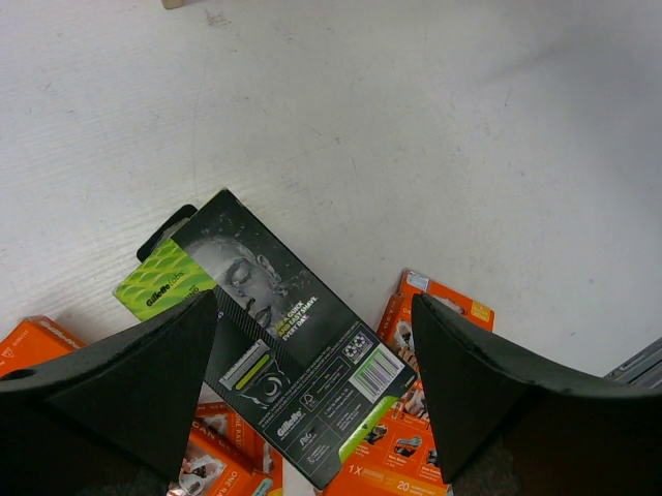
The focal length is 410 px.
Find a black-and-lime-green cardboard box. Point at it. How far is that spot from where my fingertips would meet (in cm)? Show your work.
Where the fingertips would meet: at (315, 299), depth ≈ 14.9 cm
Black-and-lime-green cardboard box: at (297, 364), depth ≈ 25.8 cm
Ahead = object depth − fingertip depth = 25.8 − 14.9 = 10.9 cm
Right of the fingertips ≈ -1.5 cm
Down from the fingertips ≈ 5.4 cm
Straight-line distance = √(ahead² + right² + down²) = √(10.9² + (-1.5)² + 5.4²) = 12.3 cm
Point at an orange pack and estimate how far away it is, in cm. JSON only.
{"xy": [394, 462], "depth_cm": 31.9}
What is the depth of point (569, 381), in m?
0.071
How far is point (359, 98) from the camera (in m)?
0.351
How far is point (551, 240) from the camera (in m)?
0.395
